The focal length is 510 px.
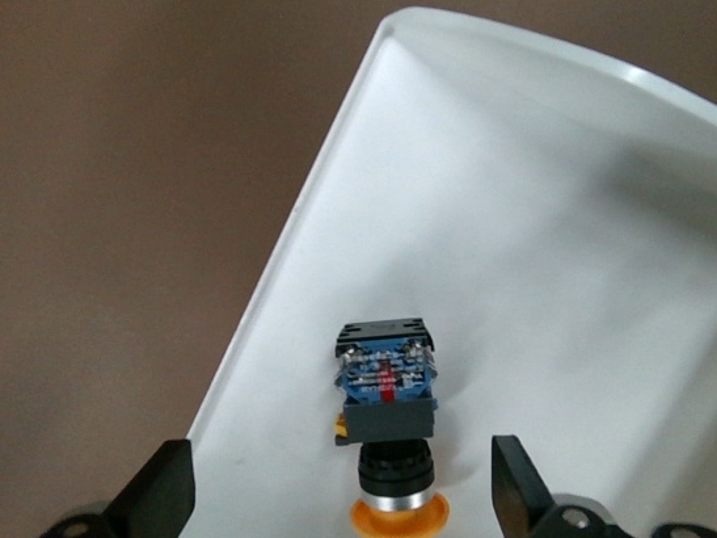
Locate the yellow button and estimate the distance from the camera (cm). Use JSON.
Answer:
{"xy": [389, 398], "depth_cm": 20.8}

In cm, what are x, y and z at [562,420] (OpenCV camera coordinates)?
(8.9, 6.6, 21.8)

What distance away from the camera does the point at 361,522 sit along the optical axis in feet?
0.74

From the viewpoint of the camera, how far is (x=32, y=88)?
16.31 inches

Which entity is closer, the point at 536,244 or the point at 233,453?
the point at 536,244

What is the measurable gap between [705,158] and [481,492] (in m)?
0.17

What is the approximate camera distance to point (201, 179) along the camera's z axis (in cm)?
41.6

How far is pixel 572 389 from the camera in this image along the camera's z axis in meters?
0.22

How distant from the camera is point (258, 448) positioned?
0.23 meters

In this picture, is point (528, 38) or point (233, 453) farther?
point (233, 453)

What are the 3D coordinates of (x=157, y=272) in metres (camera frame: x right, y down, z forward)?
(-0.168, 0.003, 0.430)

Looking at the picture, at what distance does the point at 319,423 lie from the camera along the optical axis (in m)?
0.23

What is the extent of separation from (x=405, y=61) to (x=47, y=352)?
16.35 inches

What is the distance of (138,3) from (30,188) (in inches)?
6.90

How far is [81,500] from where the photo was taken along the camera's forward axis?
47.2 cm

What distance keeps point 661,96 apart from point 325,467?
19.7cm

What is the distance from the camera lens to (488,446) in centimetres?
22.8

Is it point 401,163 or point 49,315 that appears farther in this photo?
point 49,315
